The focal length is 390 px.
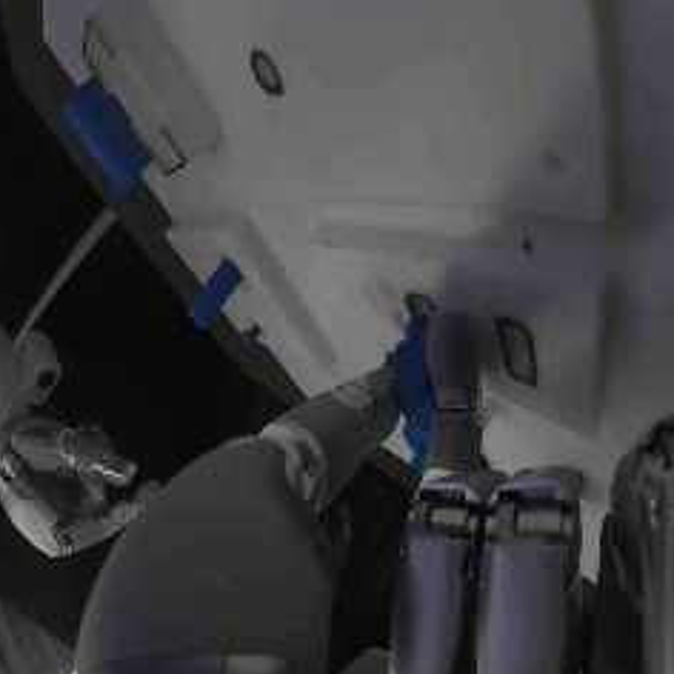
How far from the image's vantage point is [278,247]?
20.9 cm

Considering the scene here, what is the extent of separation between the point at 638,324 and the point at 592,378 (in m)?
0.02

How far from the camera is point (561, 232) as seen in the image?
0.279 feet

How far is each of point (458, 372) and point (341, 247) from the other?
0.06 m

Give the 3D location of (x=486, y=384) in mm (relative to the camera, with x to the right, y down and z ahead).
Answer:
(56, 13, 138)

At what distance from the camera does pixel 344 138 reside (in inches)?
4.20

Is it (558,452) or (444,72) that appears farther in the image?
(558,452)

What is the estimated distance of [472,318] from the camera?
0.12 metres

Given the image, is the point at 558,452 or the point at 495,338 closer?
the point at 495,338

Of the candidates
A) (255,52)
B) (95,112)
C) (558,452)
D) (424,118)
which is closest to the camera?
(424,118)

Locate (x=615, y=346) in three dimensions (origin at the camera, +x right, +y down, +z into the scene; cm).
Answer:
(7.7, -0.1, 9.2)

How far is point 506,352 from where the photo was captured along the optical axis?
0.12m

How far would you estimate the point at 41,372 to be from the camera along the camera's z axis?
32.0cm

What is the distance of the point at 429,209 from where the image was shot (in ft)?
0.38

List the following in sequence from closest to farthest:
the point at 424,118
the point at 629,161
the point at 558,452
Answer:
1. the point at 629,161
2. the point at 424,118
3. the point at 558,452

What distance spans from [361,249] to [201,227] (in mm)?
142

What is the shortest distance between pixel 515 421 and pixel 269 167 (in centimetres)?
13.7

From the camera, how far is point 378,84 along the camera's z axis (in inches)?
3.39

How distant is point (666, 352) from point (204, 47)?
0.17 metres

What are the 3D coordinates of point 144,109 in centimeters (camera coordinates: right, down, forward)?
(-8.4, -8.2, 15.5)

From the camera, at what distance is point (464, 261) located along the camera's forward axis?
10.8 cm

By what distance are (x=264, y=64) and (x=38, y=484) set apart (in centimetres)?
35.0

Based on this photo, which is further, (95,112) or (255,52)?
(95,112)
